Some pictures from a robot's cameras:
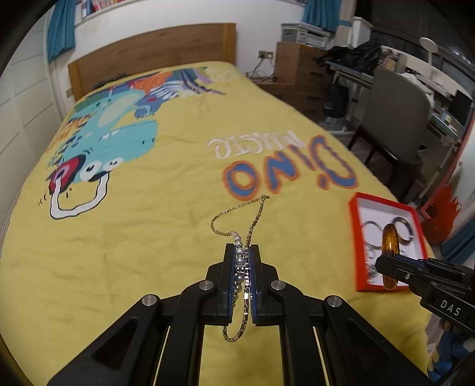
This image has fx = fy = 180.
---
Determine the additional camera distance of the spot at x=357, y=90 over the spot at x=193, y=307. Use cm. about 120.8 cm
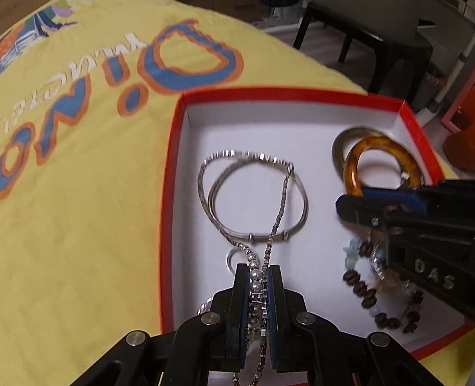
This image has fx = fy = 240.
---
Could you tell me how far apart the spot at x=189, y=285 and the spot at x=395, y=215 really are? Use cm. about 12.6 cm
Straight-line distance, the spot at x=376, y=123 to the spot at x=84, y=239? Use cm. about 27.5 cm
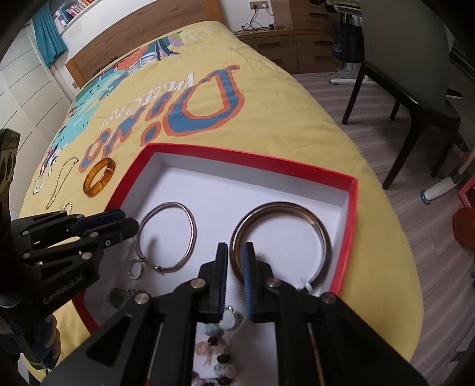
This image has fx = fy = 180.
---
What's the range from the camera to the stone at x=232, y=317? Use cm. about 11.2 cm
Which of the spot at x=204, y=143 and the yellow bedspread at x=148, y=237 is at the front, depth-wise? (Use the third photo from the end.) the yellow bedspread at x=148, y=237
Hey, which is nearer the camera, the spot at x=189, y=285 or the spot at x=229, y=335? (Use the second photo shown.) the spot at x=229, y=335
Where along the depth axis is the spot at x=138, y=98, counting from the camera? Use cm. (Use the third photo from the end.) about 81.6 cm
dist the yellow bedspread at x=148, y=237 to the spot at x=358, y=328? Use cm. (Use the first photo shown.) about 31.9 cm
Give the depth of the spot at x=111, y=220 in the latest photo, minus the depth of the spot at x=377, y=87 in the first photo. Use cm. -49.5 cm
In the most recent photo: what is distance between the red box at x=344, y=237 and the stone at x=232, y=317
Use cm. about 9.5 cm
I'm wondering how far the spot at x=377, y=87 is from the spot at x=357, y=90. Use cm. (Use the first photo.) about 88.5 cm
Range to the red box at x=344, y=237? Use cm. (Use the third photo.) about 9.8 cm
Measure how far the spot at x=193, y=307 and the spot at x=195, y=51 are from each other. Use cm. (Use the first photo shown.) about 176.7 cm
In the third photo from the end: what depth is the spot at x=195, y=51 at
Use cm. about 114.3 cm
